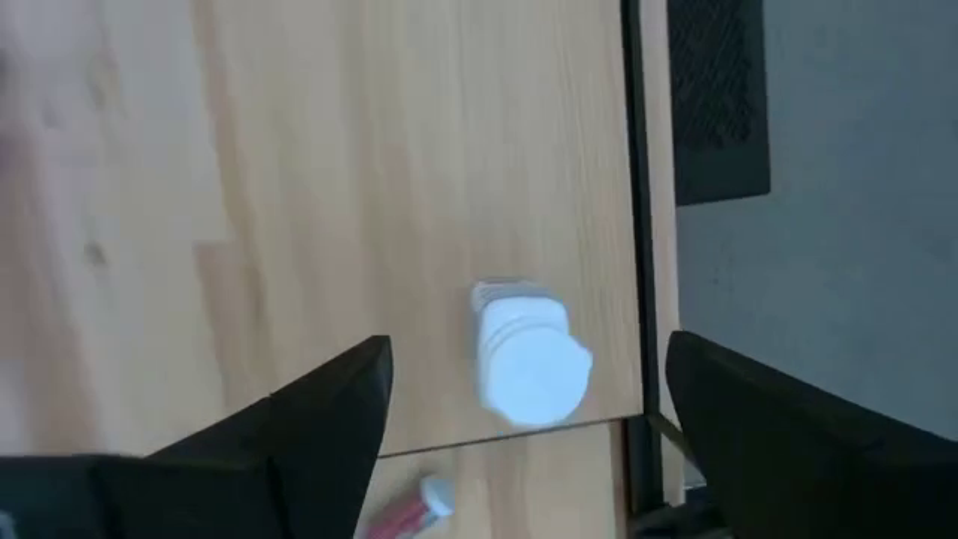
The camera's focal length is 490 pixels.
If the end effector travels 4cm straight along where it's pointed, does it stop short of the white bottle @ 533,361? (Y/N)
=> Y.
how do i move the hand so it points straight at the white bottle @ 533,361, left/right and up/down
[cm]
=> Right 0.8cm, then down 4.0cm.
